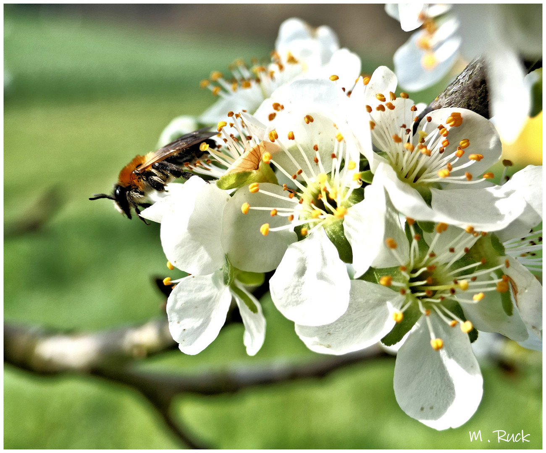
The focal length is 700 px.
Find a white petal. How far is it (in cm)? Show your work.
Pixel: (438, 377)
Edge pixels: (430, 315), (447, 427)
Span in the image = √((447 - 430)² + (427 - 315)²) = 113 px
Actual span ≈ 1.0 cm
Depth = focal length · actual span / span in the image = 700 · 1.0 / 113 = 6.2 cm
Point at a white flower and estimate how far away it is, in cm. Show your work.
Pixel: (316, 201)
Edge pixels: (310, 82), (323, 324)
Span in the image = √((323 - 310)² + (324 - 82)²) = 242 px
Actual span ≈ 2.2 cm
Depth = focal length · actual span / span in the image = 700 · 2.2 / 242 = 6.4 cm
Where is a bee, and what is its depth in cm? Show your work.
Pixel: (156, 172)
Edge pixels: (90, 199), (216, 132)
Span in the image = √((216 - 90)² + (199 - 132)²) = 143 px
Actual span ≈ 1.6 cm
Depth = focal length · actual span / span in the image = 700 · 1.6 / 143 = 7.8 cm
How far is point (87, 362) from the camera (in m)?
0.102
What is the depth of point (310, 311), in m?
0.061
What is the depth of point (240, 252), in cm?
6.5
